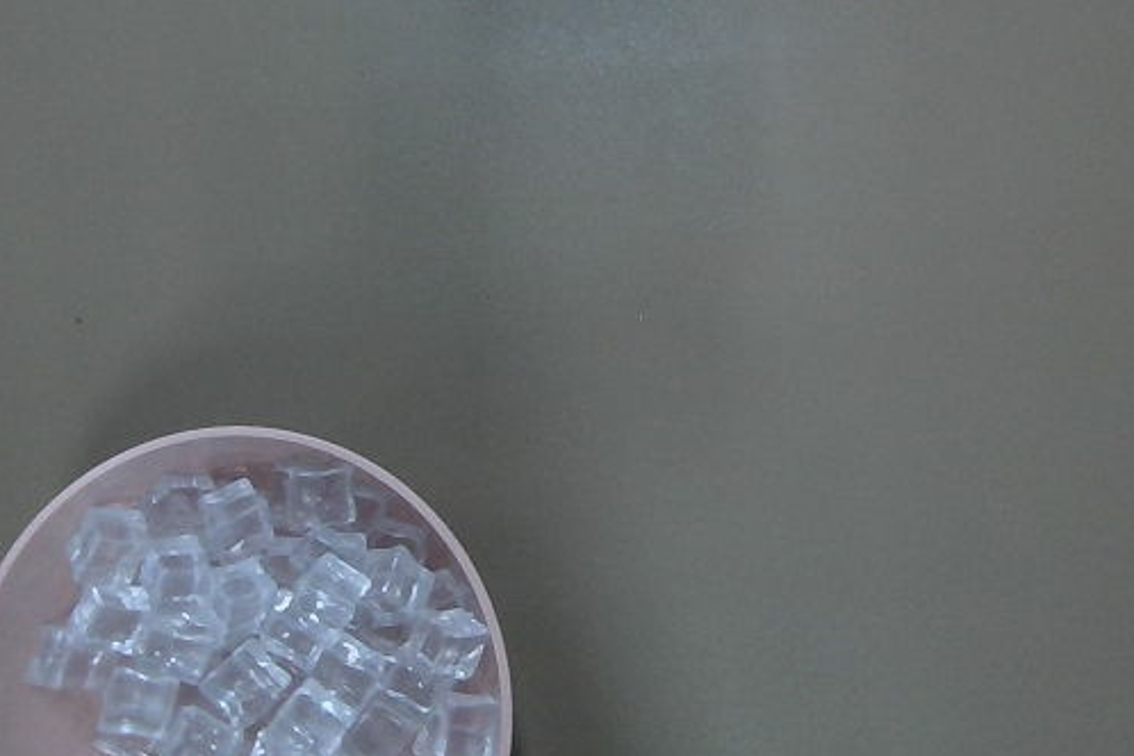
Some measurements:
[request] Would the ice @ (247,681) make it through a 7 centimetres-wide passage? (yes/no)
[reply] Yes.
